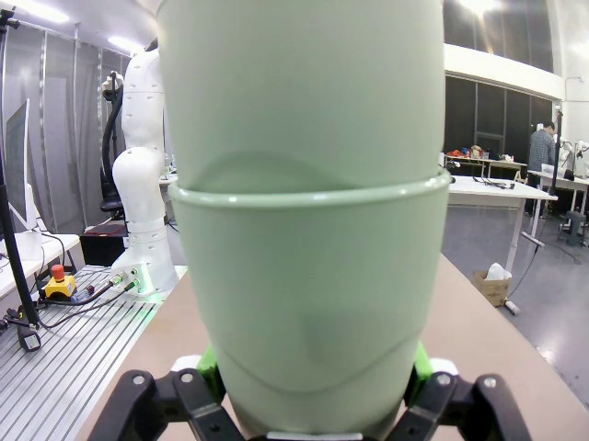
Q: Does the spot at (x=509, y=352) or the spot at (x=525, y=56) sit farther from the camera?
A: the spot at (x=525, y=56)
Q: Who's closer to the camera, the spot at (x=62, y=264) or the spot at (x=77, y=203)?
A: the spot at (x=62, y=264)
Q: Calculate the distance from the spot at (x=509, y=352) to the spot at (x=525, y=56). Measure in metres.
A: about 6.51 m
Q: For this image, determine the depth of the spot at (x=546, y=206). Measure in metres.
A: about 4.44 m
